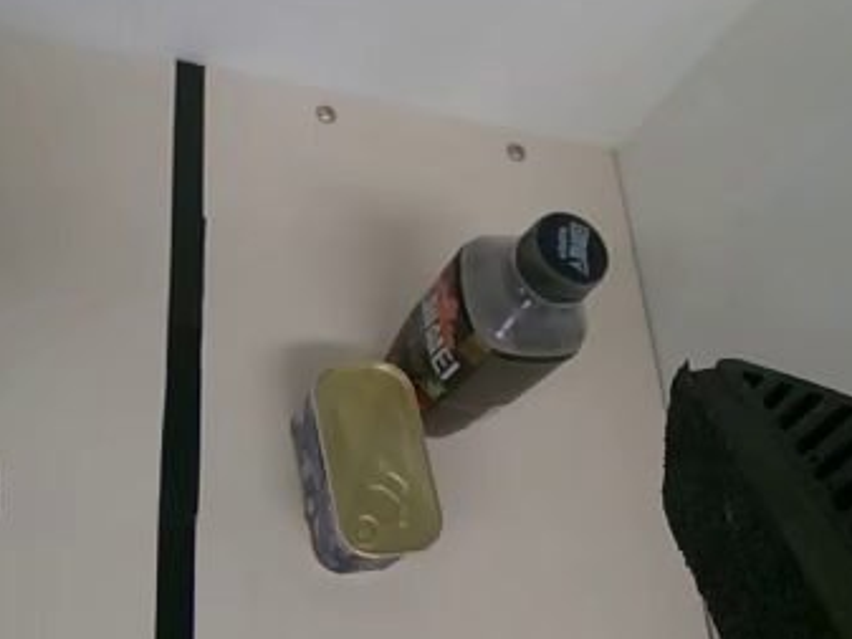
Q1. What does the tin located at (377,471) measure across in cm?
A1. 6.4 cm.

Q2. What would the tin located at (377,471) measure tip to tip in cm?
A2. 10.3 cm.

Q3. Measure the straight-line distance from the tin located at (377,471) to the bottle located at (476,316). [cm]
A3. 9.3 cm.

